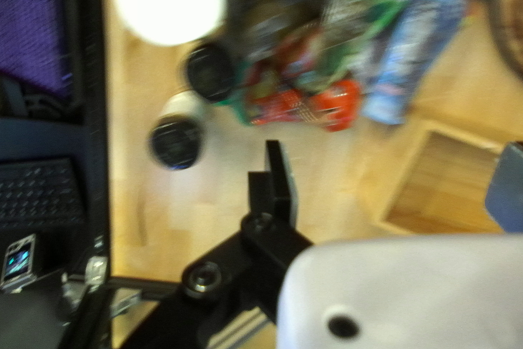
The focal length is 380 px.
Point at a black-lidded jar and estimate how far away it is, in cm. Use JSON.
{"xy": [177, 132], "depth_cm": 30.3}
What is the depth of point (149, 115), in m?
0.411
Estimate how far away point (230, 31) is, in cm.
34.1
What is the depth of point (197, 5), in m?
0.215
